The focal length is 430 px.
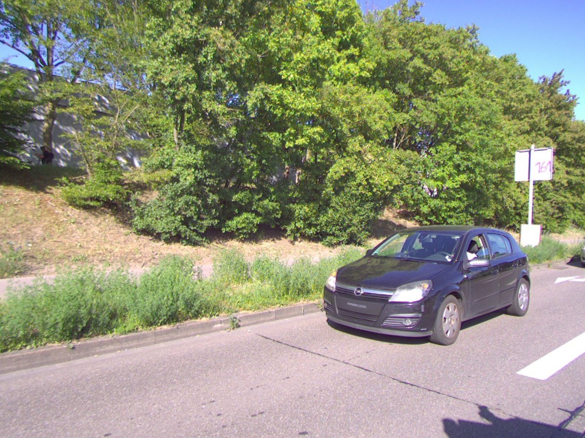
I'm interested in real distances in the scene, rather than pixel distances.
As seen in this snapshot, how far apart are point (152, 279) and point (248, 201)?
22.9 ft

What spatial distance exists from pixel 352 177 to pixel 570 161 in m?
25.1

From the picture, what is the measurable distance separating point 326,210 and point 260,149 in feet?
11.3

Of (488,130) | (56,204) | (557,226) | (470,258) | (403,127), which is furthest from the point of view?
(557,226)

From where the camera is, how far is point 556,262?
52.9 feet

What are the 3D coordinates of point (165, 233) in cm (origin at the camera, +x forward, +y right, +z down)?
(1099, -334, 37)

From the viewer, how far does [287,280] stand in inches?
278

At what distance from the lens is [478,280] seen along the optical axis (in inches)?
235

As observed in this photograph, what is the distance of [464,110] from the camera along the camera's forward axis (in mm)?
21022

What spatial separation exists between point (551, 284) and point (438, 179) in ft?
34.3

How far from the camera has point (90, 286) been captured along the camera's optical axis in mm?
6068

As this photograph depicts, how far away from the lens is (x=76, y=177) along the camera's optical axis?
12.9 metres

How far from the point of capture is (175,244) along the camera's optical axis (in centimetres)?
1114

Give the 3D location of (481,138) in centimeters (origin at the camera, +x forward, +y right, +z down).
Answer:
(2058, 868, -357)

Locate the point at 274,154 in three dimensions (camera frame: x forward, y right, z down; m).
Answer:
(12.38, -0.54, -1.78)

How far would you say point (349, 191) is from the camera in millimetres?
14723

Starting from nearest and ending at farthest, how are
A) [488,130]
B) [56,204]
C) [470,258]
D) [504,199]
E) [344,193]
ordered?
1. [470,258]
2. [56,204]
3. [344,193]
4. [488,130]
5. [504,199]

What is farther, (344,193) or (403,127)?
(403,127)

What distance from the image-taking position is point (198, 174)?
424 inches

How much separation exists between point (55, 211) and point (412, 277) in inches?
359

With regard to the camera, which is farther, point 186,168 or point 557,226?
point 557,226

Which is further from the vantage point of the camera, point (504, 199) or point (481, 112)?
point (504, 199)

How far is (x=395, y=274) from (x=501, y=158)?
1806 cm
